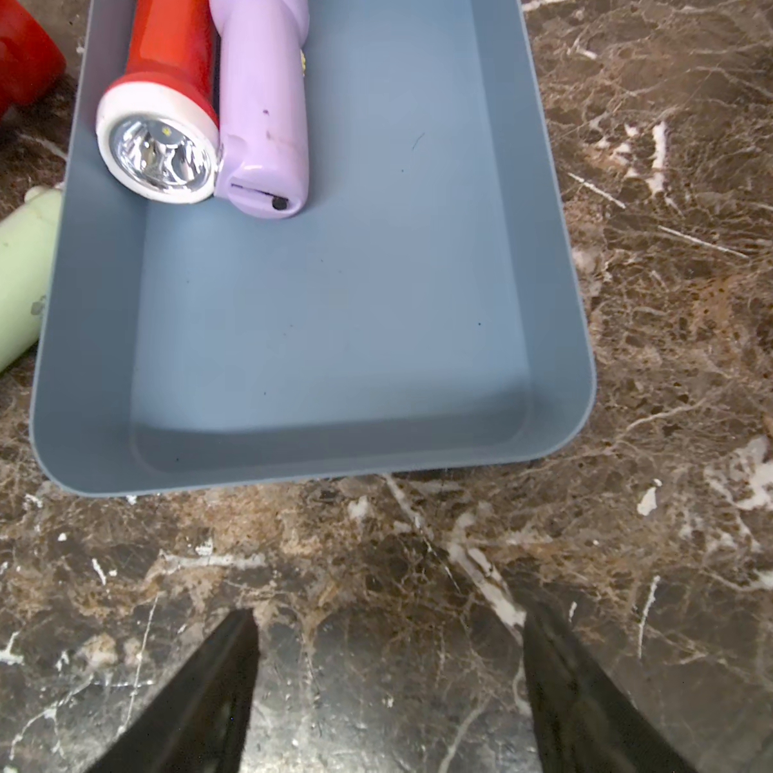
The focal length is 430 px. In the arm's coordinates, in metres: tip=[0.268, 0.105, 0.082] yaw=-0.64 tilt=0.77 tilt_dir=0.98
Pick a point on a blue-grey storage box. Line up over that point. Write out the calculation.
Blue-grey storage box: pixel (342, 301)
Spot straight below the gripper: (400, 589)
Gap right in the image ≈ -0.025 m
Gap up in the image ≈ 0.111 m
Image right, in the arm's axes = (cos(yaw), sin(yaw)) = (cos(-0.64), sin(-0.64)) = (0.802, -0.597)
Image up, in the arm's axes = (-sin(yaw), cos(yaw)) = (0.597, 0.802)
Move = gap right × image right + gap up × image up = -0.025 × (0.802, -0.597) + 0.111 × (0.597, 0.802) = (0.046, 0.104) m
Goal = tip + move = (0.268, 0.105) + (0.046, 0.104) = (0.314, 0.209) m
Distance to move = √(0.046² + 0.104²) = 0.114 m
Lined up before the move (within 0.02 m)? 0.114 ≥ 0.02, so no
